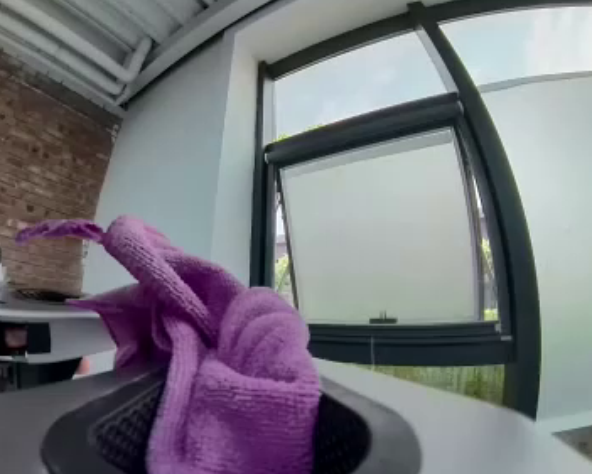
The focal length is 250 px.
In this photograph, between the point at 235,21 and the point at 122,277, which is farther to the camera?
the point at 235,21

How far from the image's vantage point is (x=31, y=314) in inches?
3.23

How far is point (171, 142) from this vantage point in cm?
108.6

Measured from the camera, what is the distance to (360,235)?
109.2 cm

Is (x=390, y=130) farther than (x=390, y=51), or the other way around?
(x=390, y=51)

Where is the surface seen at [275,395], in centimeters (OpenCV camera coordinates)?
(-0.4, 4.6, 6.8)

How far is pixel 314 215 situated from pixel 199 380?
1110 mm

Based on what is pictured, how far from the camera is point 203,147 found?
957mm

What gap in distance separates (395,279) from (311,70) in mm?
1167

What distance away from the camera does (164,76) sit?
1.389 m

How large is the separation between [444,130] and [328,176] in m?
0.508

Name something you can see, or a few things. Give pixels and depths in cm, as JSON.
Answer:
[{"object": "purple cloth", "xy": [203, 343], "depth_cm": 8.9}]

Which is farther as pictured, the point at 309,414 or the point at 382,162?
the point at 382,162

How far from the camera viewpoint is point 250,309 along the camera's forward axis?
0.311 ft

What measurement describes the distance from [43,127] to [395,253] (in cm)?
203.2

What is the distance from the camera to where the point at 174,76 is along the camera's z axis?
1307 mm

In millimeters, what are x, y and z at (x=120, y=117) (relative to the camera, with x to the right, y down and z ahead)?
(-1285, -918, 1505)

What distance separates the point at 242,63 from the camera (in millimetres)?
1133
